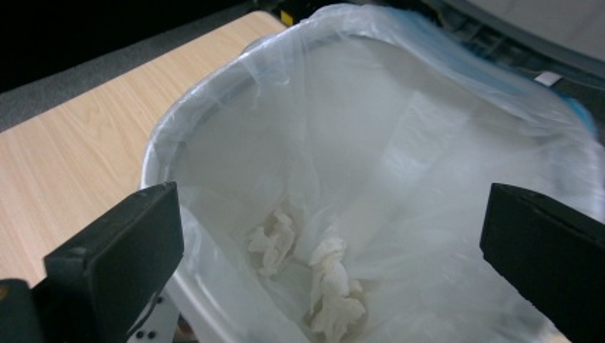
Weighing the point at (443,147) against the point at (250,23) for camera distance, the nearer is the point at (443,147).
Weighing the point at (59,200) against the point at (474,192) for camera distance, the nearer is the point at (474,192).
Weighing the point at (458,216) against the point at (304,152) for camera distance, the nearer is the point at (458,216).
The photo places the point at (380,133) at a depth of 26.3 centimetres.
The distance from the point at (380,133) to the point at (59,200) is 39.4 centimetres.
